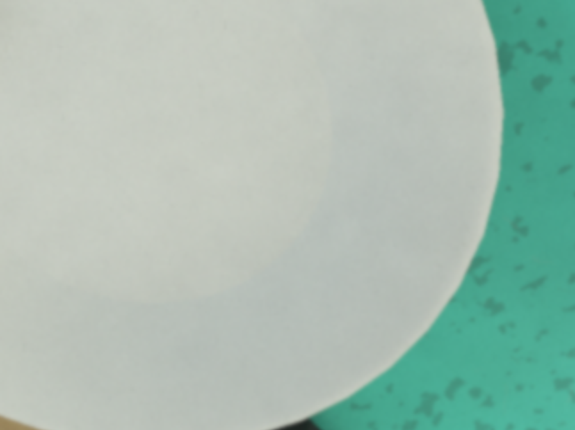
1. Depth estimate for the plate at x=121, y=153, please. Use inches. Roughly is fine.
Around 8 in
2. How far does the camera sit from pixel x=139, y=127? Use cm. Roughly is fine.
Around 21 cm
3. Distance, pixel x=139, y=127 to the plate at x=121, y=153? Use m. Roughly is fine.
Around 0.01 m
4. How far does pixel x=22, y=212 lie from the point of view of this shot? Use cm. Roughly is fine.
Around 22 cm
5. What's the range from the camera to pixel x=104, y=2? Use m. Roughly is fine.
Around 0.19 m
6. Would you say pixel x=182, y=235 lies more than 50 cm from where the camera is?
No
